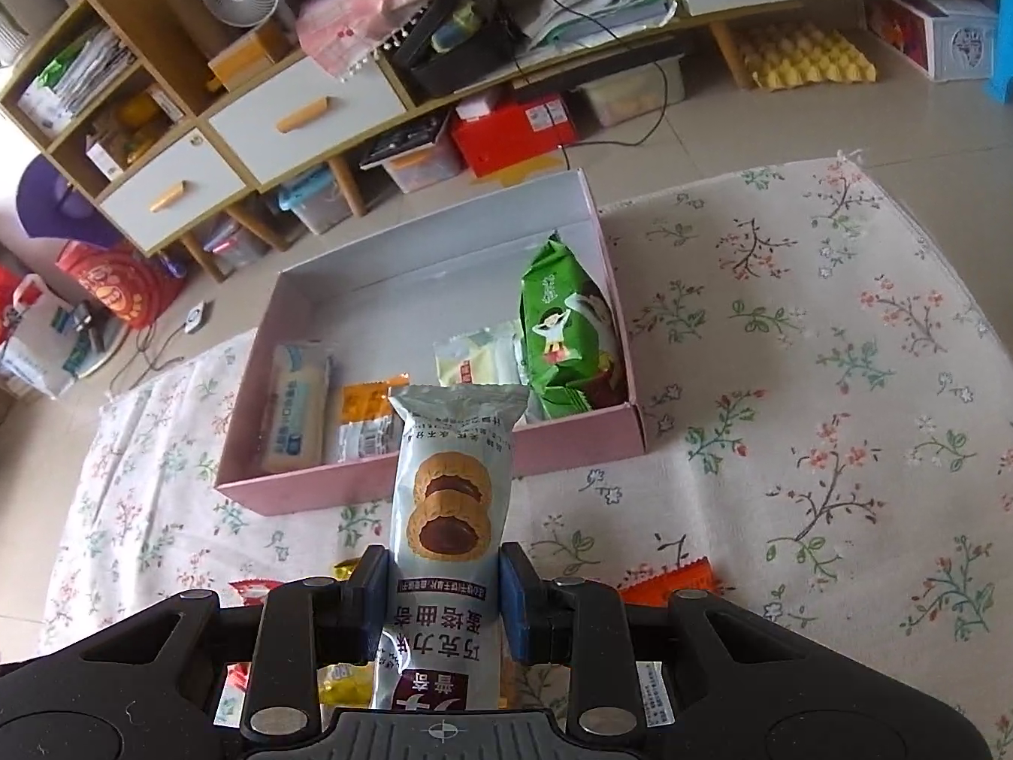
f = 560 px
Operator: Which way, rightward or leftward in the camera's view, must the green packet seen at (565, 325) be slid to knock into the pale biscuit packet seen at (294, 419)?
Robot: leftward
Operator: If a text caption were centered exactly between the pale blue cookie packet seen at (449, 498) and the pale biscuit packet seen at (294, 419), on which side of the caption would the pale biscuit packet seen at (294, 419) be: left or right?
Robot: left
Operator: In a top-to-bottom list of what's in the photo, would the cream packet seen at (479, 362) be placed after the pale blue cookie packet seen at (449, 498)?
Robot: no
Operator: After applying np.flipud to the image, which would appear higher, the pale blue cookie packet seen at (449, 498) or the cream packet seen at (479, 362)?
Robot: the pale blue cookie packet
